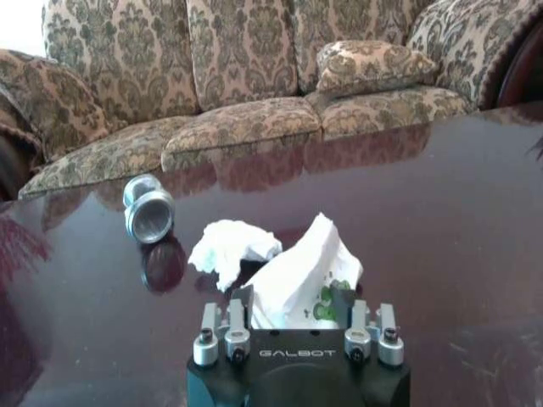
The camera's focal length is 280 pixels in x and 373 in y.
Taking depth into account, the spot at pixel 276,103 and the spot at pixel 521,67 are 34 inches apart.
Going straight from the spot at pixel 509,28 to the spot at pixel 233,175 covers 38 inches.
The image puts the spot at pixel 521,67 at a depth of 35 inches.
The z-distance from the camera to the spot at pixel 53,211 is 19 inches.
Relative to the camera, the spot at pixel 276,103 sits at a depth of 48 inches.
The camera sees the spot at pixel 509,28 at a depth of 34 inches.
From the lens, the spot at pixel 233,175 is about 20 inches away.
